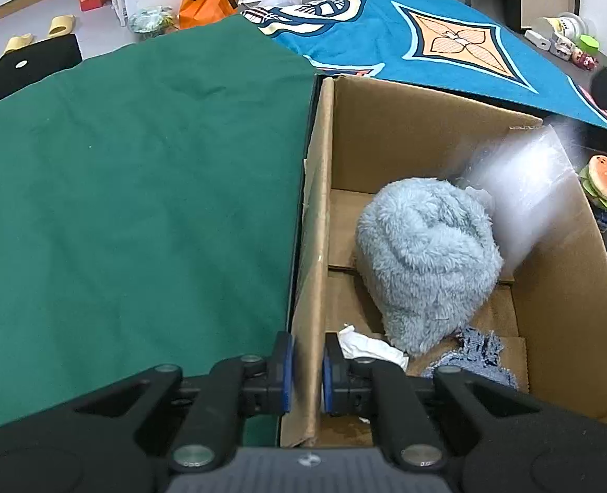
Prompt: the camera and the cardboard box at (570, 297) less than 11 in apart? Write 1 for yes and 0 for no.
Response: 1

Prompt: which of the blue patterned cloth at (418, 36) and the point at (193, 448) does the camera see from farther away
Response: The blue patterned cloth at (418, 36)

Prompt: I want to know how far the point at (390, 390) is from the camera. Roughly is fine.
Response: 3 in

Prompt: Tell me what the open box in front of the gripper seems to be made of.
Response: It seems to be made of brown corrugated cardboard.

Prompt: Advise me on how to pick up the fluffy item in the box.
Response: Grip it gently and lift straight up.

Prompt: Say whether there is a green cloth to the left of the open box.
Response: Yes, a green cloth is spread out to the left of the box.

